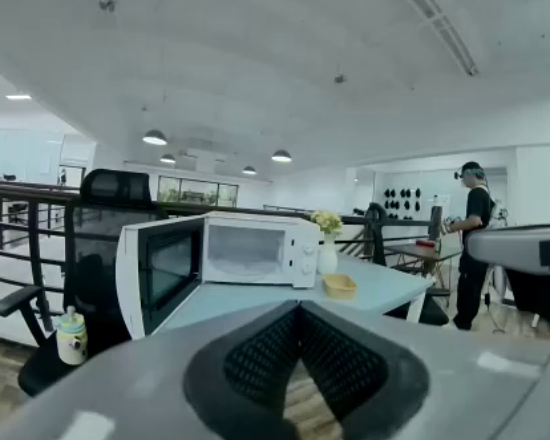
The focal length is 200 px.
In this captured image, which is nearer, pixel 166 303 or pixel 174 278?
pixel 166 303

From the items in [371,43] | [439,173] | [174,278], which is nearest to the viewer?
[174,278]

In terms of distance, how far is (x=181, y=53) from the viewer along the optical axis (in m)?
2.580

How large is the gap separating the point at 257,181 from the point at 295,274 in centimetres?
518.9

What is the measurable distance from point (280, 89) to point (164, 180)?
413.6cm

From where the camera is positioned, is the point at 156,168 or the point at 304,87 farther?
the point at 156,168

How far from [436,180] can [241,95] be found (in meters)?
4.734

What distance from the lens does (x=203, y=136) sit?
17.065 ft

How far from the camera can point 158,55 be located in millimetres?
2534

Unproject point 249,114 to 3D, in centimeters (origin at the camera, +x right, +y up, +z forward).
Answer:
(-65.3, 246.2, 436.6)

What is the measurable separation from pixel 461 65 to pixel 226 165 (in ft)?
18.871

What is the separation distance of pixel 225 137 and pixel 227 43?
2.917m

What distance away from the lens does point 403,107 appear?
2.847 meters

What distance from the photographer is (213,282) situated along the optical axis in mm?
721

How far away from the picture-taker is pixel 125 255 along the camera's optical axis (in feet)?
1.071

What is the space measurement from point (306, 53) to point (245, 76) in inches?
48.95

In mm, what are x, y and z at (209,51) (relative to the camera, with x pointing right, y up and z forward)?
(-1145, 2695, 2574)

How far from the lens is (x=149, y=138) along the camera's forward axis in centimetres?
379.9

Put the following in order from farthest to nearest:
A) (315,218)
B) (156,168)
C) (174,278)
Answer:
(156,168)
(315,218)
(174,278)

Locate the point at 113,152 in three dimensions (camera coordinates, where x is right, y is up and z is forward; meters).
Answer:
(-4.227, 1.639, 4.361)

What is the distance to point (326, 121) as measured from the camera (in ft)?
14.296

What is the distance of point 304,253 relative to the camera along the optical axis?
70.6cm

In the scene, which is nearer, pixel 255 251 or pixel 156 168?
pixel 255 251
